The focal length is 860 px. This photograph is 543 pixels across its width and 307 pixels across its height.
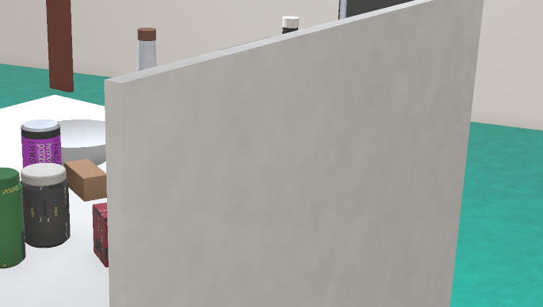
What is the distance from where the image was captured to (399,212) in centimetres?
136.5

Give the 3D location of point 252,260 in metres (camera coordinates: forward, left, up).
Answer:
(1.000, 0.022, -0.125)

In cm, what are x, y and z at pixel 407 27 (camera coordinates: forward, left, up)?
(124.2, -19.7, 18.4)

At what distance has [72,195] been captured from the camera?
4.949 feet

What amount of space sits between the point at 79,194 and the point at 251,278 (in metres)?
0.58

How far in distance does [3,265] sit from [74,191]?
307mm

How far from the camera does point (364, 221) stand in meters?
1.25

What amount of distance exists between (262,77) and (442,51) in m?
0.54

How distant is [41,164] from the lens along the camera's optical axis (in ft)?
4.31

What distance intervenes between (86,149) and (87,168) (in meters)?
0.07

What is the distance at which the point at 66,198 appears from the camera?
1297 mm

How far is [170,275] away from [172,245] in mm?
32

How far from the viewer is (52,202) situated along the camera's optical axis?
4.188ft

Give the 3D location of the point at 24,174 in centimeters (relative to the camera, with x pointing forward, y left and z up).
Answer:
(127.0, 36.4, -3.1)

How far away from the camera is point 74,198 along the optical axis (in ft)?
4.90

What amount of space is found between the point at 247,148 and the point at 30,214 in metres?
0.48

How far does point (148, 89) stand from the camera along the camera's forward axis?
2.553 ft

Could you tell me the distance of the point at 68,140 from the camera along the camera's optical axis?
1.72 meters
